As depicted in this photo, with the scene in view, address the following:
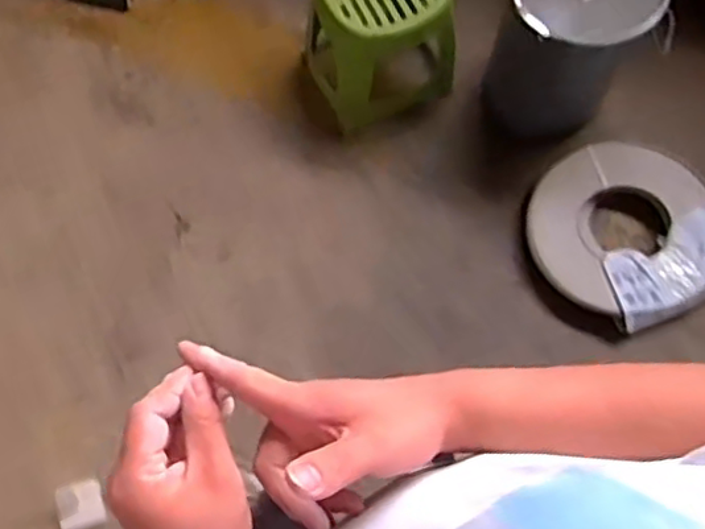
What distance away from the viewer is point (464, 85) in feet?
6.198

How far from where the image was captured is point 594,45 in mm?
1556

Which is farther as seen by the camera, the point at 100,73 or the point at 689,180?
the point at 100,73

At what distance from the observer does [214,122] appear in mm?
1855

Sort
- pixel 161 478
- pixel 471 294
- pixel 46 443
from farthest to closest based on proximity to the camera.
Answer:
pixel 471 294, pixel 46 443, pixel 161 478

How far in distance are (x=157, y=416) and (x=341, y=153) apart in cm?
137.6

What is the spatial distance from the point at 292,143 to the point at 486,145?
1.483 feet

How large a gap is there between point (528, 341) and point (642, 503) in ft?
4.454

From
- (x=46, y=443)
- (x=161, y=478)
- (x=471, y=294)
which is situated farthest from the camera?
(x=471, y=294)

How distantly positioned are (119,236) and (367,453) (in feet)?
4.482

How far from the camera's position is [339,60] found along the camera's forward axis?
1.633 meters

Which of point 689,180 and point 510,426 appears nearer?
point 510,426

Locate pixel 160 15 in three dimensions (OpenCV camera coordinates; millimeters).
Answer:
(-489, -636, 1914)

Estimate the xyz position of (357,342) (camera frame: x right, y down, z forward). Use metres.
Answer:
(0.008, 0.171, 1.692)

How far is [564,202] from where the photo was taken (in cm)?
170.3

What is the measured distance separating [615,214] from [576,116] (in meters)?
0.232

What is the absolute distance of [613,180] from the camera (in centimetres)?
170.9

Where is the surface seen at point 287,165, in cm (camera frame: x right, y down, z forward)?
(-15.2, -22.9, 176.6)

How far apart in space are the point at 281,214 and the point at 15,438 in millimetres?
738

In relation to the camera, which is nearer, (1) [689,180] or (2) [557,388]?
(2) [557,388]

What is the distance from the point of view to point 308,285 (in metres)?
1.707

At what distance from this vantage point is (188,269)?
5.512 feet

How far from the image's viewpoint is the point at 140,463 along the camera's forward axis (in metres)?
0.438
